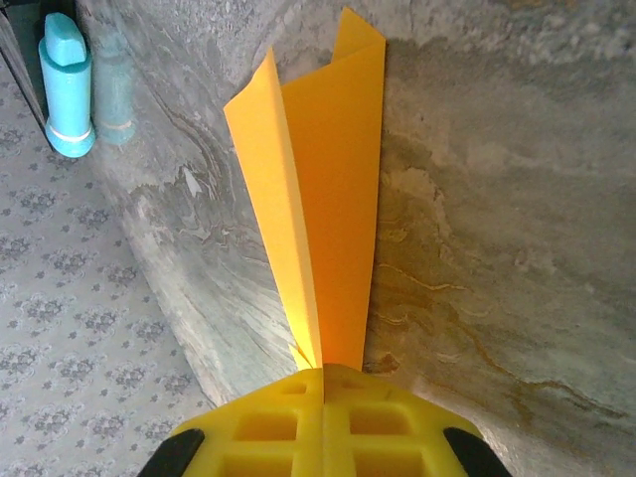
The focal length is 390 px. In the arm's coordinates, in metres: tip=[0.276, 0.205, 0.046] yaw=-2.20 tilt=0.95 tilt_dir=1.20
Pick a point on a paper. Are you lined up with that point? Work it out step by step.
Paper: pixel (333, 198)
Where the gripper would land, going straight down: (415, 322)
Gap right in the image ≈ -0.021 m
Gap up in the image ≈ 0.036 m
Image right, in the arm's axes = (cos(yaw), sin(yaw)) = (cos(-2.20), sin(-2.20)) = (-0.589, -0.808)
Image up, in the arm's axes = (-sin(yaw), cos(yaw)) = (0.808, -0.589)
Move = gap right * image right + gap up * image up = -0.021 * (-0.589, -0.808) + 0.036 * (0.808, -0.589) = (0.041, -0.004) m
Goal = tip + move = (0.276, 0.205) + (0.041, -0.004) = (0.317, 0.201) m
Length of the move = sqrt(0.041^2 + (-0.004)^2) = 0.041 m
Lined up (within 0.02 m)? 0.041 >= 0.02, so no
